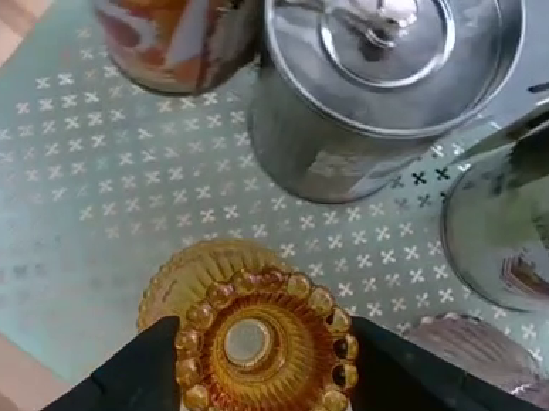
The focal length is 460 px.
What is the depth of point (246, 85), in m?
0.229
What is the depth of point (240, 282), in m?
0.100
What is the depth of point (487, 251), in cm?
18.3
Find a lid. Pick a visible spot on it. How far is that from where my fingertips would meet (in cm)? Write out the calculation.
Where the fingertips would meet: at (272, 335), depth ≈ 10.9 cm
Lid: at (397, 64), depth ≈ 13.5 cm
Forward = object depth - fingertip depth = 13.5 - 10.9 = 2.6 cm
Right of the fingertips ≈ 4.0 cm
Down from the fingertips ≈ -7.5 cm
Distance = sqrt(forward^2 + right^2 + down^2) = sqrt(2.6^2 + 4.0^2 + (-7.5)^2) = 8.9 cm
